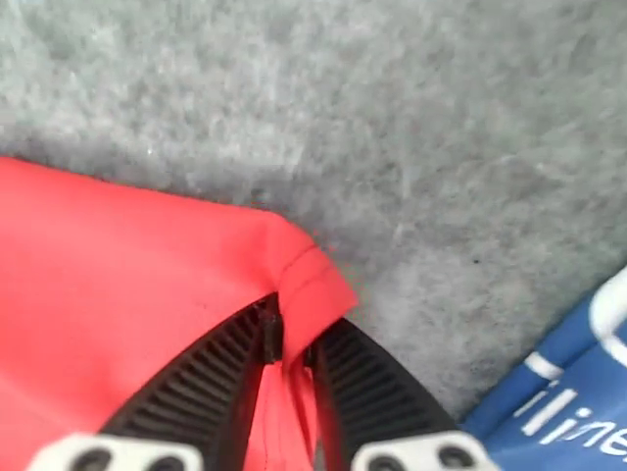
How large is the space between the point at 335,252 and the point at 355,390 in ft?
0.17

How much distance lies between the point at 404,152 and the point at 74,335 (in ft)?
0.39

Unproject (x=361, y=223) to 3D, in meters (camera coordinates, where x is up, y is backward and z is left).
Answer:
(0.002, -0.134, -0.016)

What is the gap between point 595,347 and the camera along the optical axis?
0.13m

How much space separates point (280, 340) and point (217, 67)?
0.07 m

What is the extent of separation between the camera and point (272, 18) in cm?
11.1

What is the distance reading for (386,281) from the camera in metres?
0.14

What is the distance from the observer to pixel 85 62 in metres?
0.12

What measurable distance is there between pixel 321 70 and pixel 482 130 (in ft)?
0.15

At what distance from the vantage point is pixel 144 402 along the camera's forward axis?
0.09 meters

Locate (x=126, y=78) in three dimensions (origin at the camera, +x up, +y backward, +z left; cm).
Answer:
(4.0, -11.8, 4.8)

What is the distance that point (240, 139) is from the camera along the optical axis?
124mm

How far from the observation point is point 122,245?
5.14 inches

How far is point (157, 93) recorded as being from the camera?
119mm

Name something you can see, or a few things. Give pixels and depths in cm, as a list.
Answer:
- blue shirt (577, 402): 13.3 cm
- red shirt (127, 275): 13.5 cm
